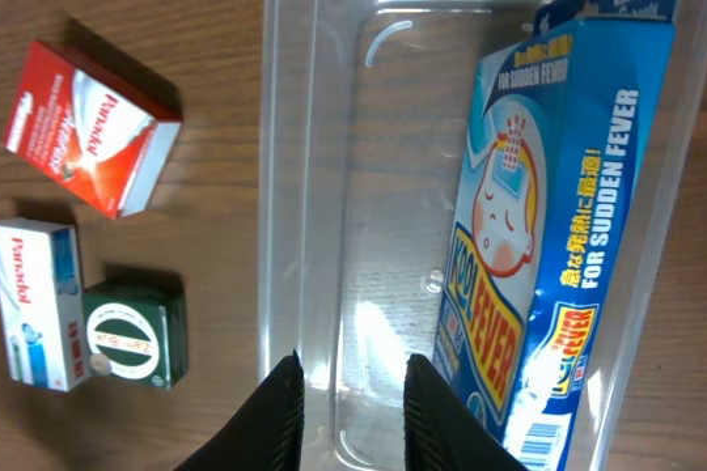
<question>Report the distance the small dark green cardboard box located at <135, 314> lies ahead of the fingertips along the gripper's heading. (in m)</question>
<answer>0.154 m</answer>
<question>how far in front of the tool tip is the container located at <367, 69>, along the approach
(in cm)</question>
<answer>17.5 cm</answer>
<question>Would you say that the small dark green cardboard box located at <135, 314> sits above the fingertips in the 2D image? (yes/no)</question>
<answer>yes</answer>
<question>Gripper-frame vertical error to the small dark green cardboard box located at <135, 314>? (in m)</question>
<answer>0.090 m down</answer>
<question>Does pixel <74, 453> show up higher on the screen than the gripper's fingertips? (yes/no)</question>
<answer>no</answer>
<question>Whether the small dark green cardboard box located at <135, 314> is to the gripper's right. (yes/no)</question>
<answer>no</answer>
